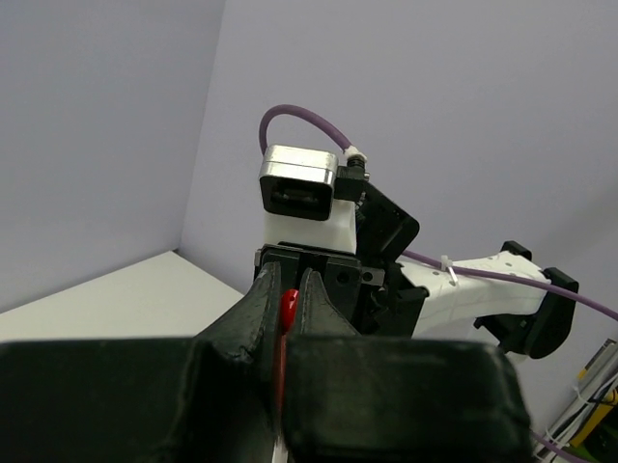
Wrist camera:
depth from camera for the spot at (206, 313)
The range from the camera to the spot at (206, 313) is 81.8 centimetres.
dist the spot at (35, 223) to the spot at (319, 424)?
In the real scene, the spot at (35, 223) and the spot at (319, 424) are separated by 83.6 centimetres, point to point.
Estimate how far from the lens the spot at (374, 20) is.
From the viewpoint of this photo, the spot at (374, 20) is 70.7 centimetres away.
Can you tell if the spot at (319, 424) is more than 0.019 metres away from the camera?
Yes.
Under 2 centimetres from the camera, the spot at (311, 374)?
No.
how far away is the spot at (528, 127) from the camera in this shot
From where the picture was taken, the spot at (528, 127) is about 64.9 centimetres away.
